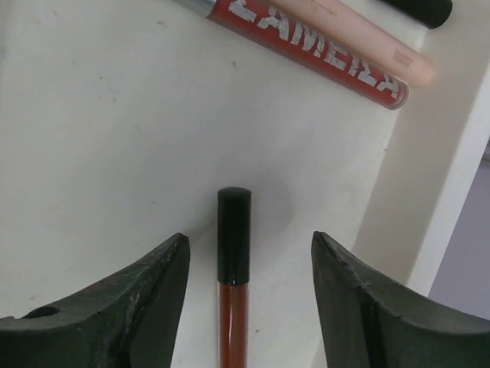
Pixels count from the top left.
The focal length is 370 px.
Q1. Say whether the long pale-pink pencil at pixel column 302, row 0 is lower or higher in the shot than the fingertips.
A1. In the shot, the long pale-pink pencil at pixel column 302, row 0 appears higher than the fingertips.

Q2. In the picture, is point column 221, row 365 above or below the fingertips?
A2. Point column 221, row 365 appears below the fingertips in the picture.

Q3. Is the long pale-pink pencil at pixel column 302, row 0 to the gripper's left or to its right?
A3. To grasp the long pale-pink pencil at pixel column 302, row 0, the jaws have to slide right.

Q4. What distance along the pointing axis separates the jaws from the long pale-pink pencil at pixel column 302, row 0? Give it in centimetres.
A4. The forward distance from the fingertips along the tool axis to the long pale-pink pencil at pixel column 302, row 0 is 5.6 centimetres.

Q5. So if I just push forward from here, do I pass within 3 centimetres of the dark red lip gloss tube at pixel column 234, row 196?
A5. yes

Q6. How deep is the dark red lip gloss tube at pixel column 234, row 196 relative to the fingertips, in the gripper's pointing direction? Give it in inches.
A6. The forward offset of the dark red lip gloss tube at pixel column 234, row 196 from the gripper's fingertips along the gripper's pointing direction is 0.4 inches.

